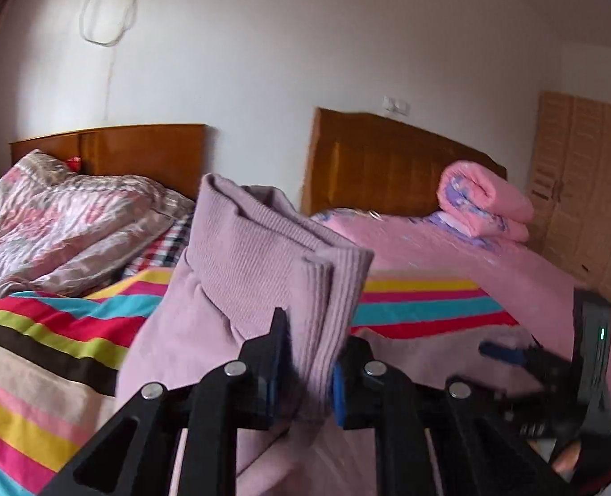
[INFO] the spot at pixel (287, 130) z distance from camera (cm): 152.1
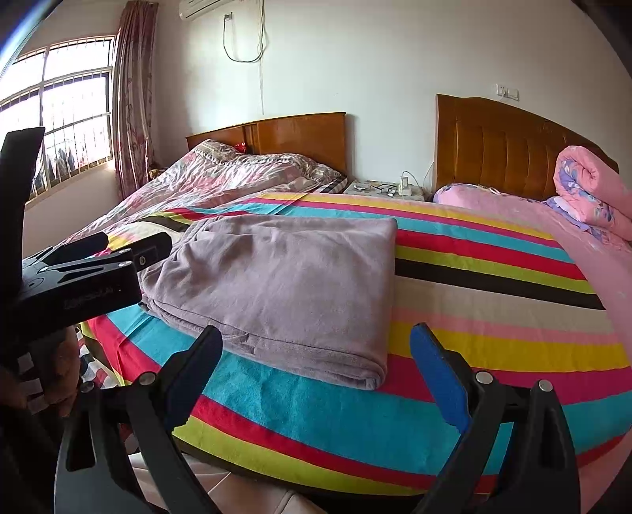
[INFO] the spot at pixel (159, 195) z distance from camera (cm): 138.6
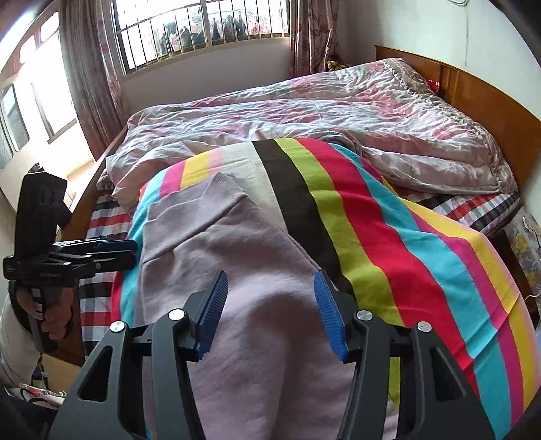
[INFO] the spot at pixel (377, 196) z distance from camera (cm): 30.4
